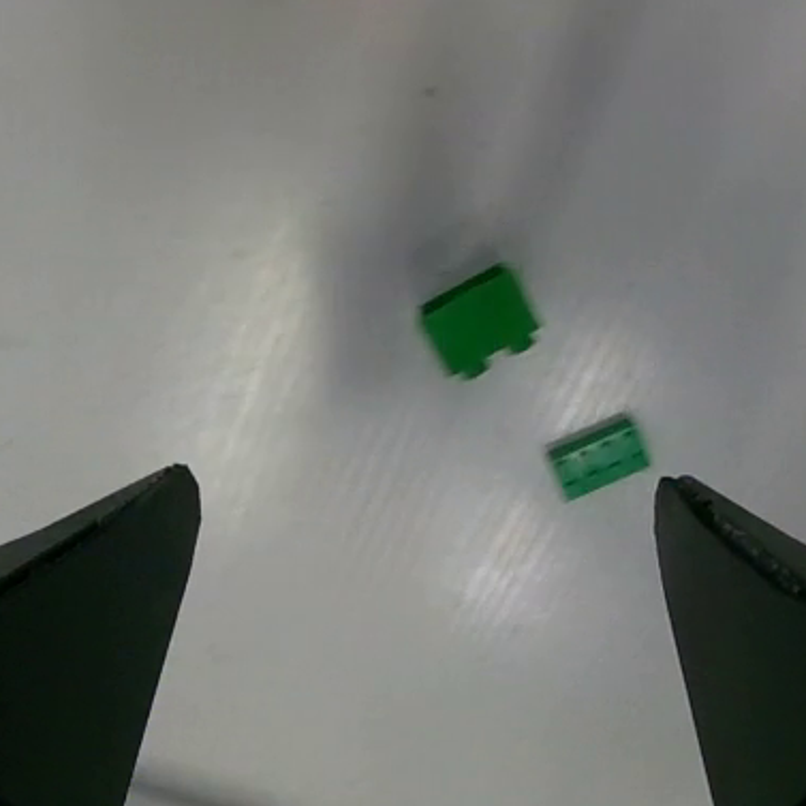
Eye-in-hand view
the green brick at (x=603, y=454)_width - 19 mm.
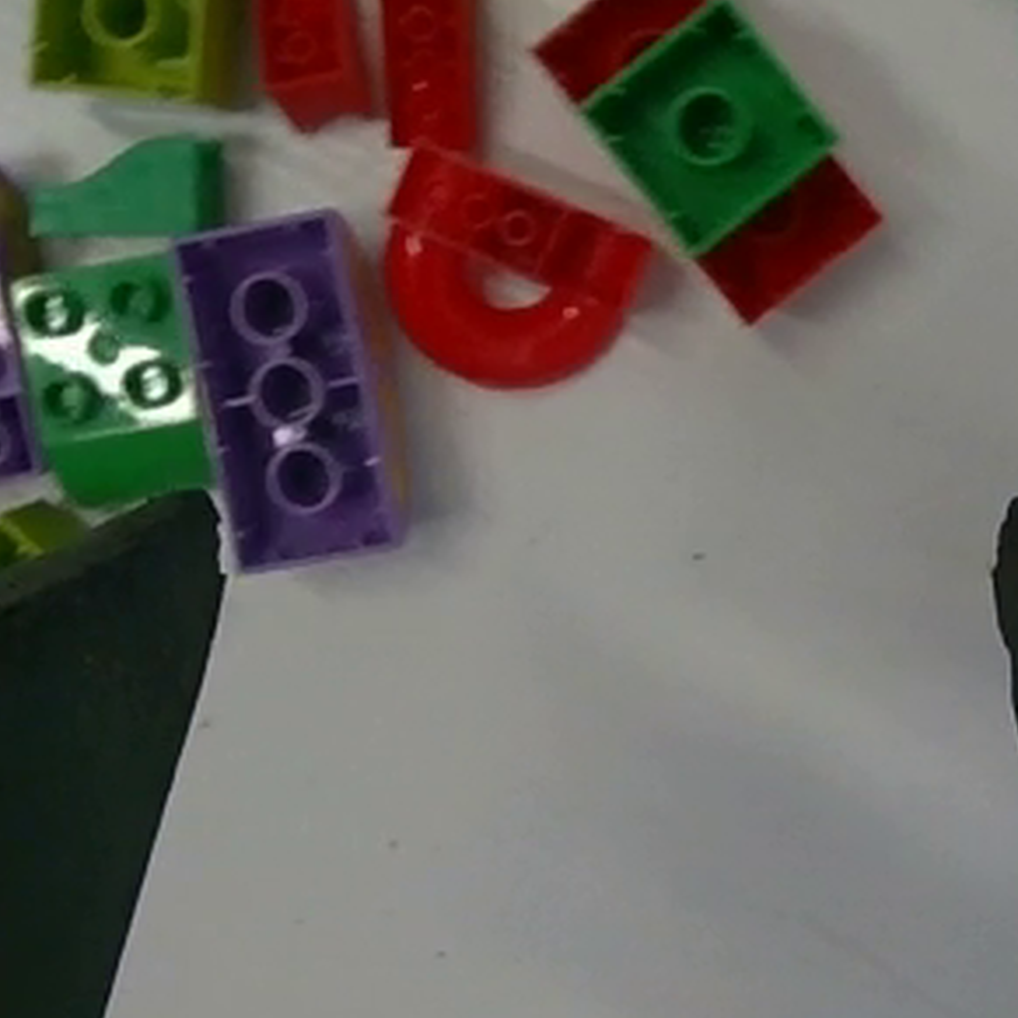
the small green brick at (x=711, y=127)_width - 31 mm.
